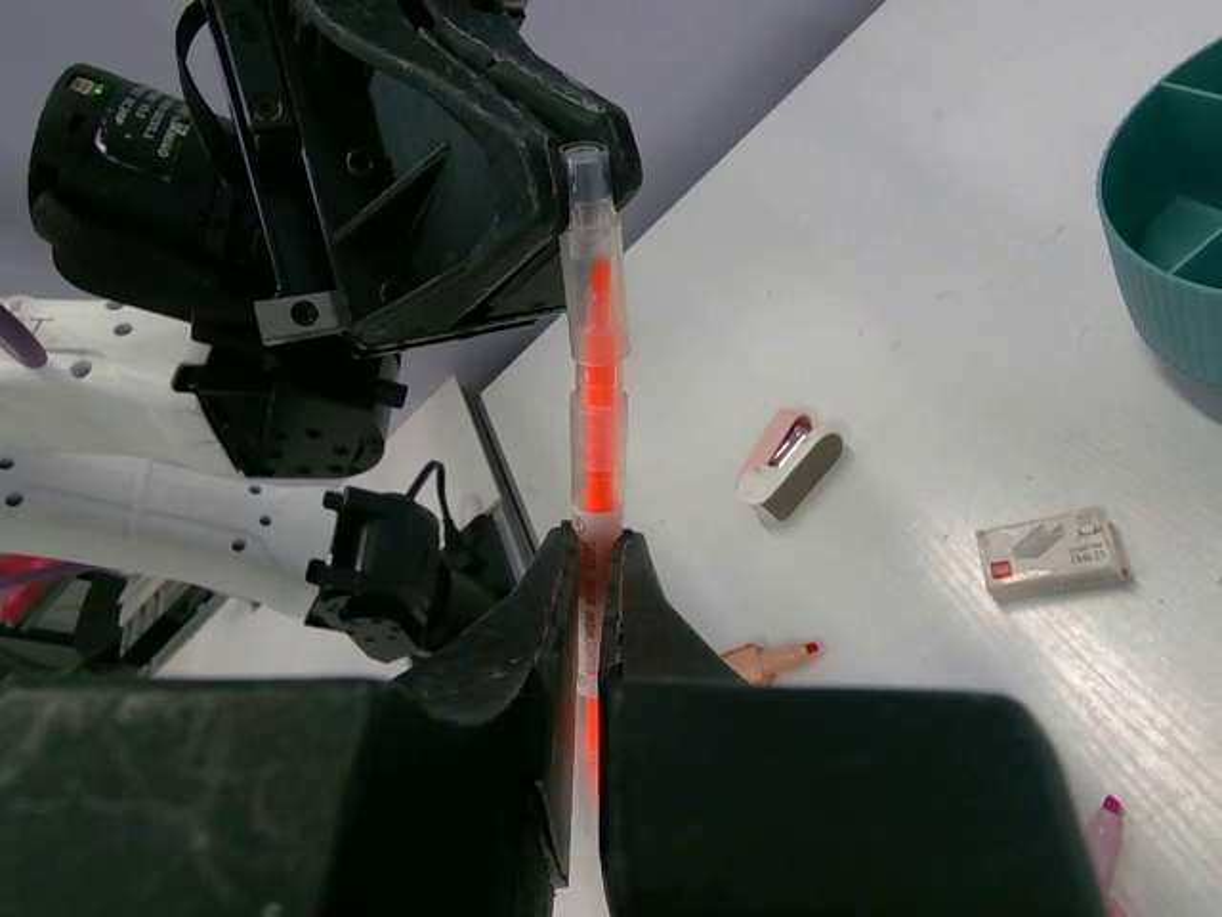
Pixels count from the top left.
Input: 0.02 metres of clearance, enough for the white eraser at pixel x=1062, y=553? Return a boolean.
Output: False
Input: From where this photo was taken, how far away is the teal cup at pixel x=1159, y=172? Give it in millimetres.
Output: 331 millimetres
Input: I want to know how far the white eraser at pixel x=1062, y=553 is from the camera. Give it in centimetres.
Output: 32.5 centimetres
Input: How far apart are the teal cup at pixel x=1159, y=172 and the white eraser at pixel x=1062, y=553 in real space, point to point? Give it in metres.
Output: 0.176 metres
